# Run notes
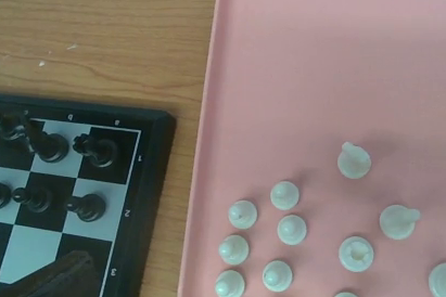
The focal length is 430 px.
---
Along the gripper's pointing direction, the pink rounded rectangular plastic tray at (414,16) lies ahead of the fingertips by 19.5 centimeters.
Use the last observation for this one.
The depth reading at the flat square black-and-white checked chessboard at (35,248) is 23.8 centimeters.
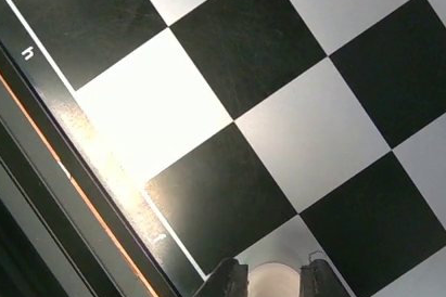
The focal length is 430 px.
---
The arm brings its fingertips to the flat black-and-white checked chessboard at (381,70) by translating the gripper 2.8 centimeters right, 3.7 centimeters up and 4.3 centimeters forward.
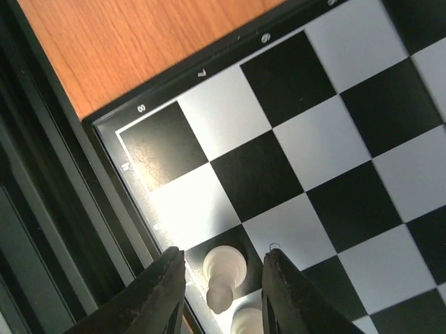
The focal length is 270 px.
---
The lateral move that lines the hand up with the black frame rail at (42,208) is 10.6 centimeters left.
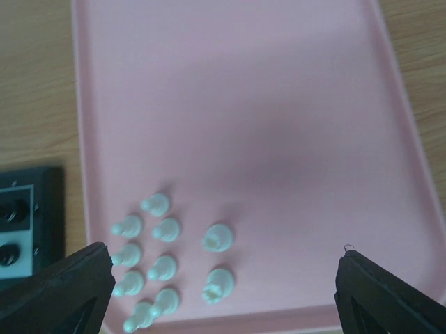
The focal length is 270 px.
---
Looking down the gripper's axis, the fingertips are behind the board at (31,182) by 10.3 centimeters.
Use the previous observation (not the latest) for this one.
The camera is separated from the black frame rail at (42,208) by 15.4 centimeters.
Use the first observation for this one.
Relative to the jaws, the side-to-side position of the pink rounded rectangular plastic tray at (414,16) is 8.2 centimeters right.
